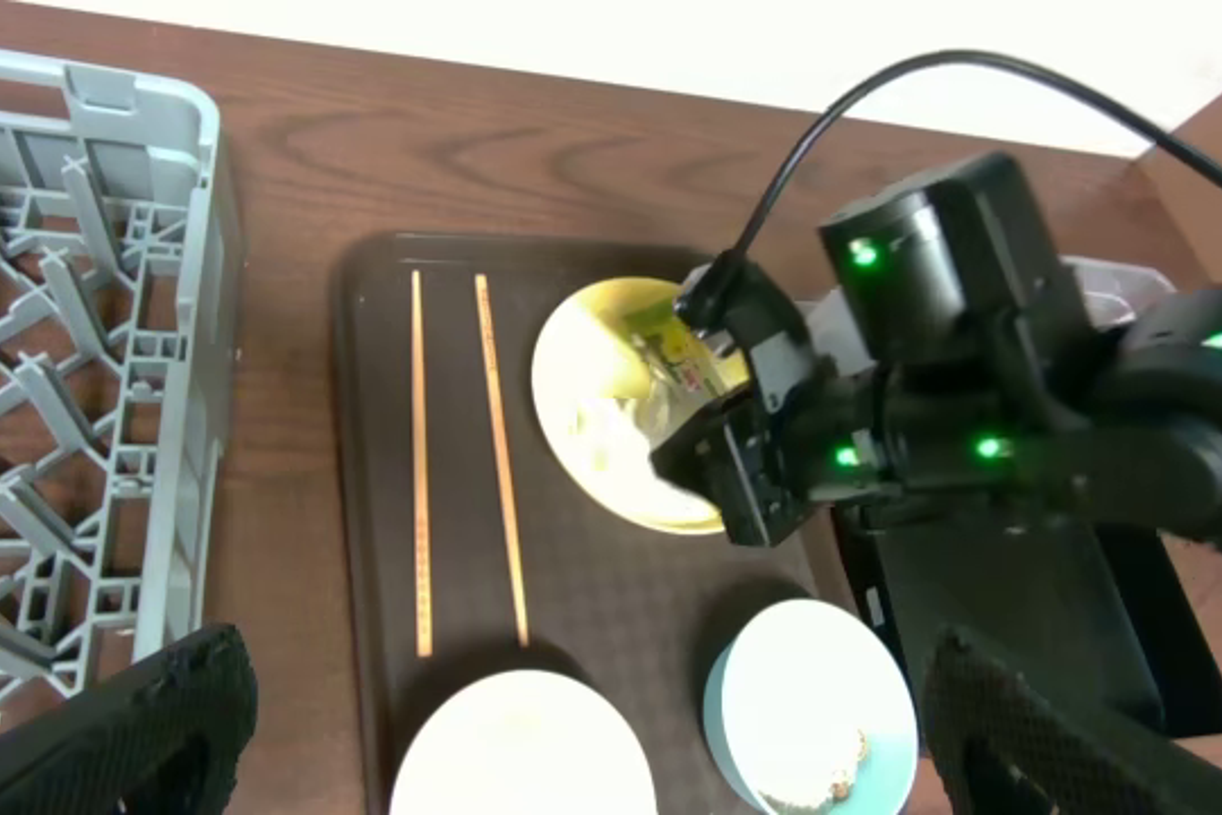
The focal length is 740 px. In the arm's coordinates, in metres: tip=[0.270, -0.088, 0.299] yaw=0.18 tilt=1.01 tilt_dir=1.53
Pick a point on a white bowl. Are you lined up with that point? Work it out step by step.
White bowl: pixel (806, 678)
Going straight down, the gripper lands at: (360, 778)
Gap right in the image: about 0.241 m
Gap up in the image: about 0.058 m
Image right, in the arm's axes = (cos(yaw), sin(yaw)) = (cos(0.18), sin(0.18)) = (0.984, 0.179)
Image up, in the arm's axes = (-sin(yaw), cos(yaw)) = (-0.179, 0.984)
Move = gap right * image right + gap up * image up = 0.241 * (0.984, 0.179) + 0.058 * (-0.179, 0.984) = (0.227, 0.100) m
Target = tip + move = (0.270, -0.088) + (0.227, 0.100) = (0.497, 0.012) m
Distance to move = sqrt(0.227^2 + 0.100^2) = 0.248 m
Lined up (within 0.02 m)? 0.248 >= 0.02, so no
